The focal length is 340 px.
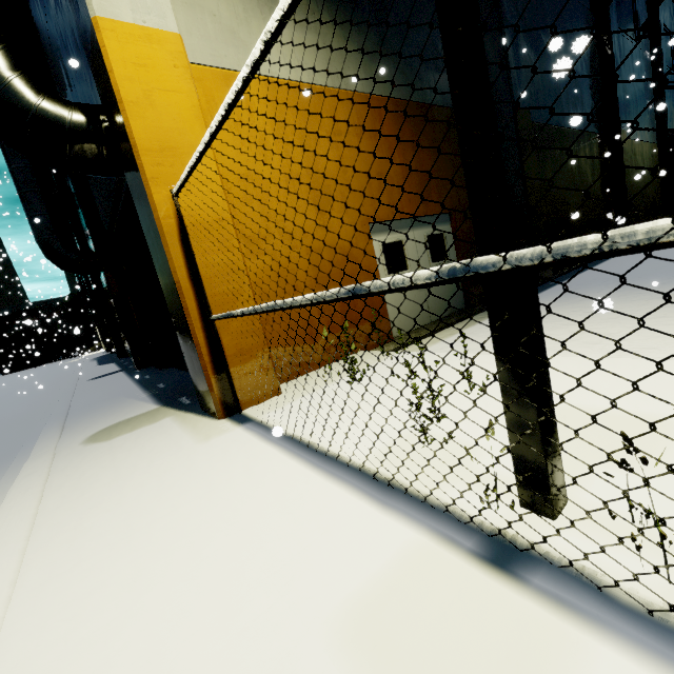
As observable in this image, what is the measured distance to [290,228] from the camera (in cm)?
579

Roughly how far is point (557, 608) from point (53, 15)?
13541mm

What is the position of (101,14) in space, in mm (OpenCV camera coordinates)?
(-2675, -3668, 3830)

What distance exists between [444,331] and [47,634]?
22.9ft

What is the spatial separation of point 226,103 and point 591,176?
1728 cm

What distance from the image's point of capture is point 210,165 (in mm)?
4523

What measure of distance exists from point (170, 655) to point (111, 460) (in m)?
3.24

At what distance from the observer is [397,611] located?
148 centimetres

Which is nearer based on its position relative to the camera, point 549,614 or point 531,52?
point 549,614

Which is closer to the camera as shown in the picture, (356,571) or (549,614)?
(549,614)

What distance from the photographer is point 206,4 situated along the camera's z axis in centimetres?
500

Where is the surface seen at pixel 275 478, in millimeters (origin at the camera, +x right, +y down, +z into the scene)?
(-512, 1176, 2799)

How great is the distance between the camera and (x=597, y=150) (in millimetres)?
14805

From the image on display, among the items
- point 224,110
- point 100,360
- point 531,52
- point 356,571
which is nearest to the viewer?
point 356,571

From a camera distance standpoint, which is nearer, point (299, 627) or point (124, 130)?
point (299, 627)

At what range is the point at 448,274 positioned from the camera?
1.49 meters

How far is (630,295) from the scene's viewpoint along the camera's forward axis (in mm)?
6535

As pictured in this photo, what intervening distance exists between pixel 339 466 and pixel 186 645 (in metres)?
1.43

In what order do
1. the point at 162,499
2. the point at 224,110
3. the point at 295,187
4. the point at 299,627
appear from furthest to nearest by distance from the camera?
the point at 295,187
the point at 162,499
the point at 224,110
the point at 299,627

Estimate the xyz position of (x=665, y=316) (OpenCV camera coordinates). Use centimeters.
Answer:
(475, -30, 488)

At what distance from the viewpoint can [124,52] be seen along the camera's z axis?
3.96 m

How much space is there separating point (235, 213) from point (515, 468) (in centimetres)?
500

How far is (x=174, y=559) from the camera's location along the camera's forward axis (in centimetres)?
213
